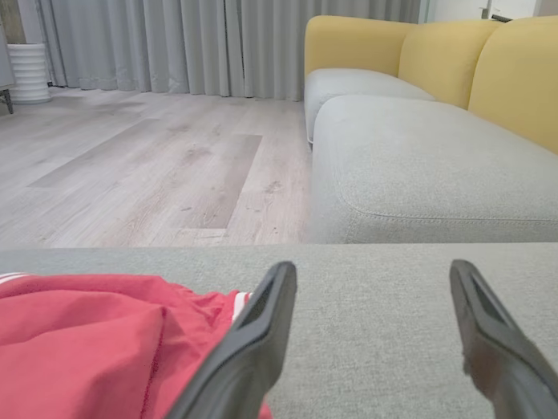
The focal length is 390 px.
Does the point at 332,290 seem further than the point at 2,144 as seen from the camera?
No

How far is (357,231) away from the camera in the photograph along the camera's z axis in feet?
1.765

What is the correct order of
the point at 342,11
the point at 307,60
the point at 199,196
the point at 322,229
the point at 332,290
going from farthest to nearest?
the point at 342,11
the point at 307,60
the point at 199,196
the point at 322,229
the point at 332,290

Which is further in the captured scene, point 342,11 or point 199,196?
point 342,11

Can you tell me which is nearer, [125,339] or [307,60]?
[125,339]

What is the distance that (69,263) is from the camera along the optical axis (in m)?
0.356

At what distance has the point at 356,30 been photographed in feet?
8.293

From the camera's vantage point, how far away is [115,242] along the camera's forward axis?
1.155 m

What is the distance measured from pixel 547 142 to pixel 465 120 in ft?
0.761

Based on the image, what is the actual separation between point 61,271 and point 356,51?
8.392 ft

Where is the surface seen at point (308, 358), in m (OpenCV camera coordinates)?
(0.016, 0.084, 0.217)

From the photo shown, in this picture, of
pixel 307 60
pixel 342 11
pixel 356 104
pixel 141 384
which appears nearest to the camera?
pixel 141 384

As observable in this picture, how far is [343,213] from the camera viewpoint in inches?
22.31

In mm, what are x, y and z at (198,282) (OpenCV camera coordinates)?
(-58, 55, 306)

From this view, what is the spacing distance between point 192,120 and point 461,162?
7.104ft

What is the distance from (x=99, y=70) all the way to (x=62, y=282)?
3.700 metres

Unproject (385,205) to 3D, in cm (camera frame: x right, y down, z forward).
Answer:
(14.9, -0.6, 54.1)

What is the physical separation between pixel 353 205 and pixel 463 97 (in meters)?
1.219

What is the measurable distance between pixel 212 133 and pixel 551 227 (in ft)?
6.556

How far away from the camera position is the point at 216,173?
5.566 feet

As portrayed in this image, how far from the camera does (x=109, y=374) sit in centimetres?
13.8

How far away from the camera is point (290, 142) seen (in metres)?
2.173

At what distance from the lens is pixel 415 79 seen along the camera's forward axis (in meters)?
2.106
